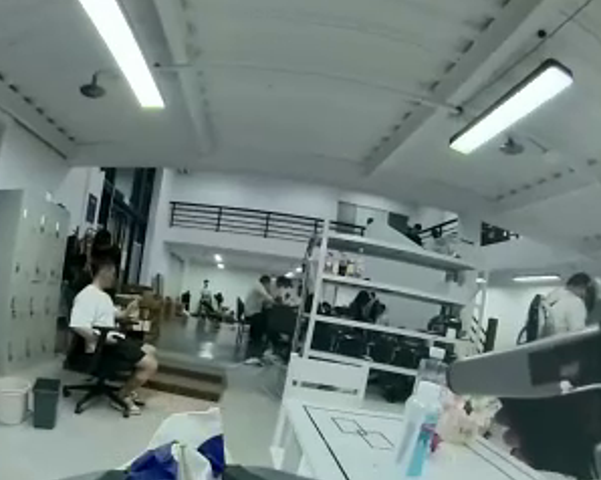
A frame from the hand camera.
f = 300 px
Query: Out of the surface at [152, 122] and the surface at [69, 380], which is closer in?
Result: surface at [69, 380]
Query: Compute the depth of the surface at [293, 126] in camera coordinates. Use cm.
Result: 331
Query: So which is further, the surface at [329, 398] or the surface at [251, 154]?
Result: surface at [251, 154]
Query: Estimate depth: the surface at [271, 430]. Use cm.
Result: 226
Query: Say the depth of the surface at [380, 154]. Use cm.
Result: 353
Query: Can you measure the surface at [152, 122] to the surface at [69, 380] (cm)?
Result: 294
